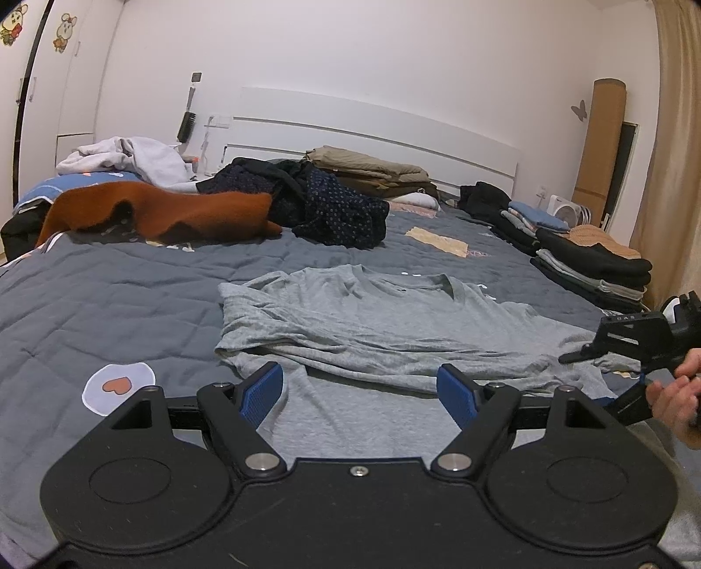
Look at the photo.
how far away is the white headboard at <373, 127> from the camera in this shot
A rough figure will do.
65 inches.

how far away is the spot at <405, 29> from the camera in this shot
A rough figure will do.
58 inches.

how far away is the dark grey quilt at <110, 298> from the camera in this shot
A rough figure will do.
12 inches.

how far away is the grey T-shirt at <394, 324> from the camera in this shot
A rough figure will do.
16 inches.

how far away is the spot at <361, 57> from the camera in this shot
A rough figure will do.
61 inches.

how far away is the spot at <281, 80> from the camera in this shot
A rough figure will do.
61 inches.

